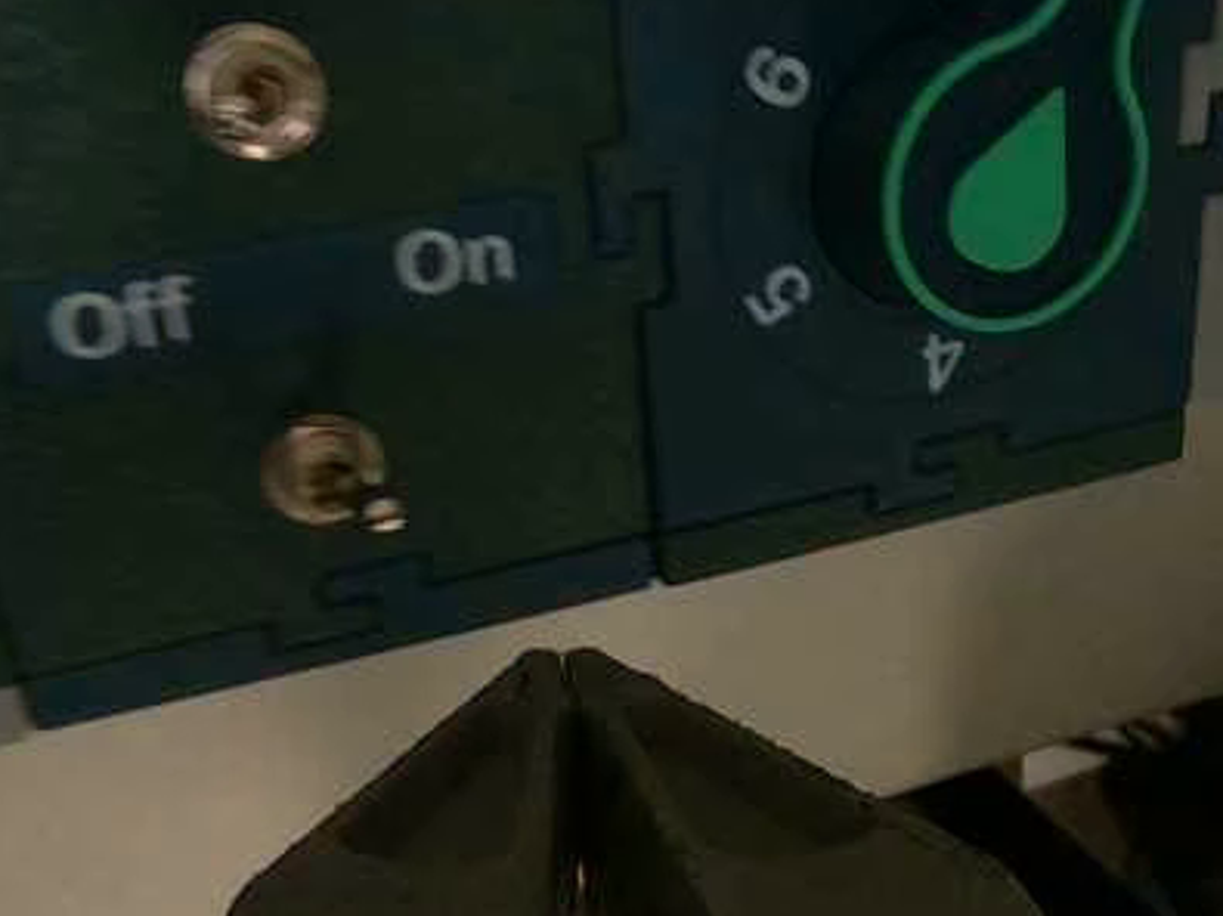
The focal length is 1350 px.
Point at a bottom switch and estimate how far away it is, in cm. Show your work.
Location: (326, 471)
Endpoints: (261, 473), (388, 473)
Span in the image = 388 - 261 = 127 px
Actual span: about 1.9 cm
Depth = focal length * actual span / span in the image = 1350 * 1.9 / 127 = 20.2 cm
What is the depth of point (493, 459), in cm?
20.6
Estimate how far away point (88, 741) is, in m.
0.297
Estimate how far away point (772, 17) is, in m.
0.193
